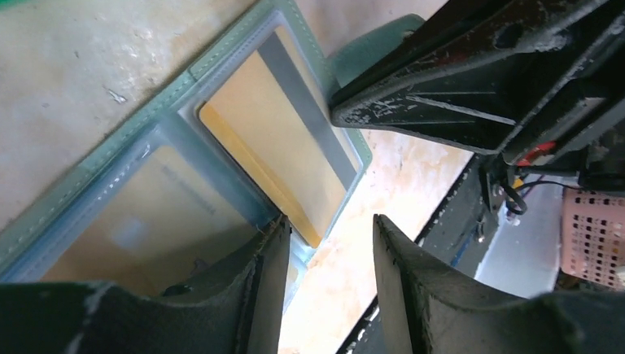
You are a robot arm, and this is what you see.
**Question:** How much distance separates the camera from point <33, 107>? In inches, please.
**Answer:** Roughly 3.7 inches from the viewpoint.

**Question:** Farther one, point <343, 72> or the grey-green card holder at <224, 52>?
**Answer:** Point <343, 72>, I'd say.

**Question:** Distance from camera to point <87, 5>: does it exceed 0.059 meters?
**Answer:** Yep

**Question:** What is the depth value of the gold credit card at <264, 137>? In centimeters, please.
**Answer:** It's 14.2 centimeters away.

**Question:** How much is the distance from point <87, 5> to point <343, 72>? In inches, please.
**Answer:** Around 4.2 inches, point to point.

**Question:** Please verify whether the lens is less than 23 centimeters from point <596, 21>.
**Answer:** Yep

